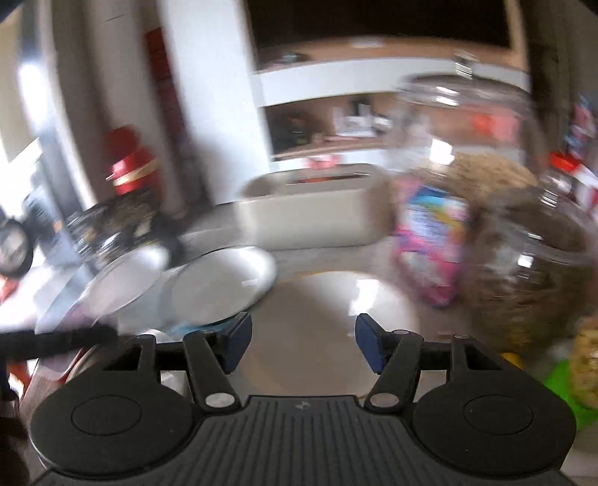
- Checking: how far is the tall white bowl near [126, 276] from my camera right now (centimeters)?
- 39.6 cm
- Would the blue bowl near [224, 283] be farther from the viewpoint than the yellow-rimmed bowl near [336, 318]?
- yes
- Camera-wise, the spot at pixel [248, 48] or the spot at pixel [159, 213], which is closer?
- the spot at pixel [159, 213]
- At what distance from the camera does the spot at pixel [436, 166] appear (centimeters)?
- 36.2 cm
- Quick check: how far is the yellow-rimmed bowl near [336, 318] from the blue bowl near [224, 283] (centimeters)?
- 15.9 cm
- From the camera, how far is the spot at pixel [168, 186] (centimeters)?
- 162.4 cm
